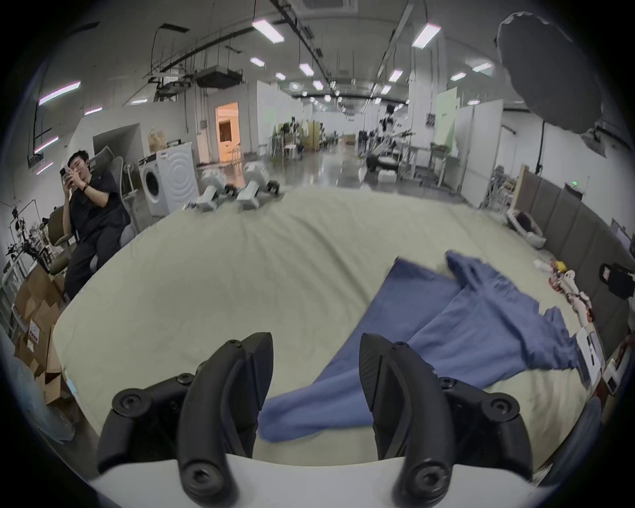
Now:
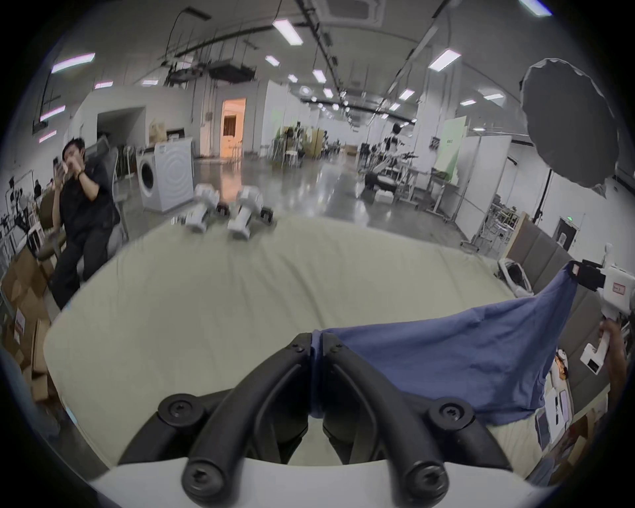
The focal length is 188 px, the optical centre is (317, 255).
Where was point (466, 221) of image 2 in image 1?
[471, 190]
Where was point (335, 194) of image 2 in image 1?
[339, 182]
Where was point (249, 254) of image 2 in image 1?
[261, 217]
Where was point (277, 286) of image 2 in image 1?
[291, 237]
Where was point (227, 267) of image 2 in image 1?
[240, 229]
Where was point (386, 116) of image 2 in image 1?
[379, 100]
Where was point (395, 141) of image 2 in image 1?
[391, 121]
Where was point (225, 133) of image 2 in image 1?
[222, 139]
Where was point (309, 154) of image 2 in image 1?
[308, 147]
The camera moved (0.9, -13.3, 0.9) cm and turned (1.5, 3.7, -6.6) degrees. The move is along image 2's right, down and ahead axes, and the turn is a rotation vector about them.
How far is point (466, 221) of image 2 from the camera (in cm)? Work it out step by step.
In image 1: (471, 190)
Lens distortion: too large to triangulate
Depth by eye ≈ 248.7 cm
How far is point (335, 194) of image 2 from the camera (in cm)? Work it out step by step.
In image 1: (339, 182)
Lens distortion: small
Corrected for the turn = (339, 182) rotated by (-1.5, -3.7, 6.6) degrees = (334, 190)
Disparity in y = 190 − 194 = -4 px, too small to triangulate
Depth by eye ≈ 330.1 cm
